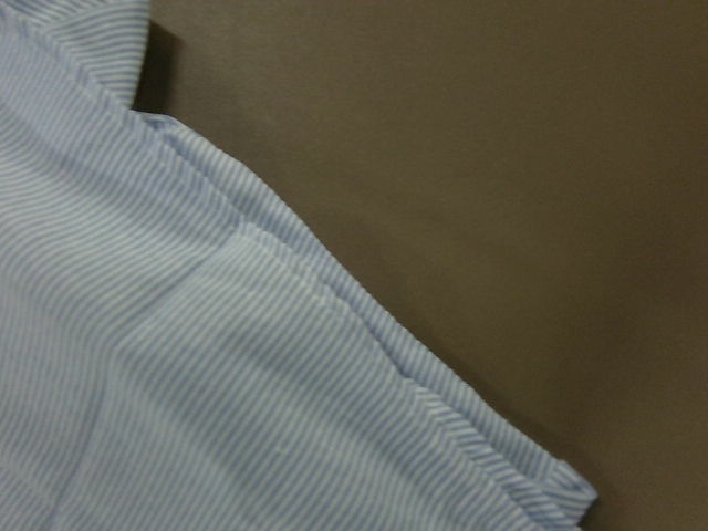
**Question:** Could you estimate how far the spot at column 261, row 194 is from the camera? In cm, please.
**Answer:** 16.5

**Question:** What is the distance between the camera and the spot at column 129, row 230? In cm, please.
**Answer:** 15.5

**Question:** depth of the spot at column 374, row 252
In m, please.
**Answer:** 0.166

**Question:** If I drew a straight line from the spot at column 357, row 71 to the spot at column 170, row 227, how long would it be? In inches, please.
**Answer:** 3.1

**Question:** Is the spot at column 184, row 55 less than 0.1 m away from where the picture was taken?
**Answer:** no

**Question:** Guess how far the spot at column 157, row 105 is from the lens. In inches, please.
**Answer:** 7.0

